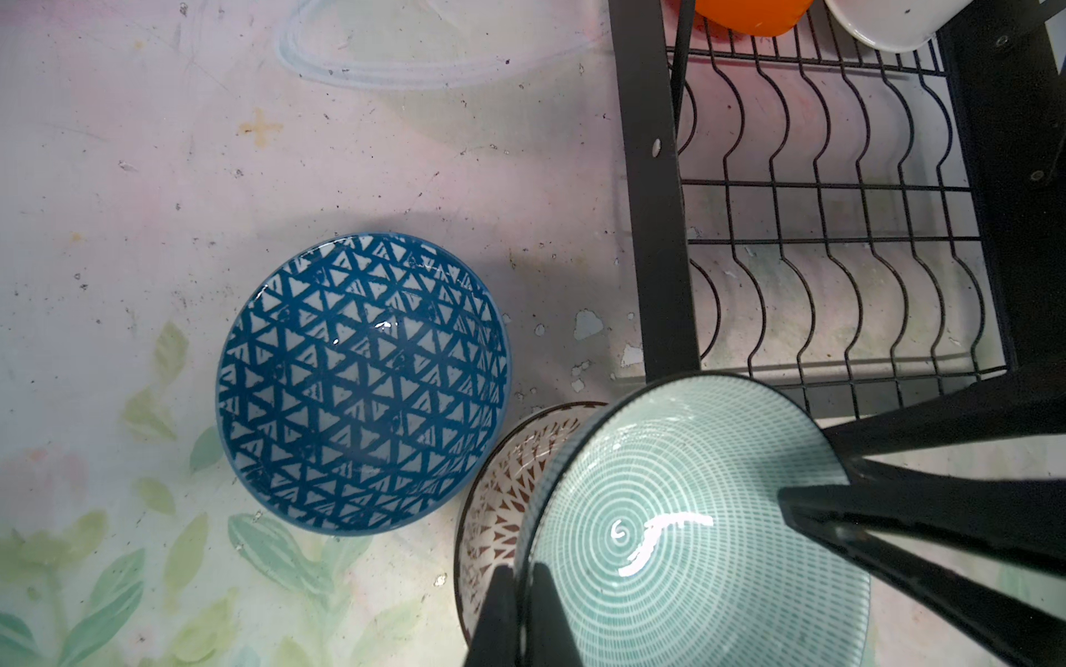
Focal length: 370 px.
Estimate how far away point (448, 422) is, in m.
0.187
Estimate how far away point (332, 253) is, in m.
0.165
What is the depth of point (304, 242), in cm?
22.3
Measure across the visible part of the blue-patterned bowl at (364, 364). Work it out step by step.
Physical span ≈ 11.5 cm
Opposite edges: (359, 235), (368, 533)
Span in pixels = sqrt((368 - 359)^2 + (533 - 235)^2) = 298 px
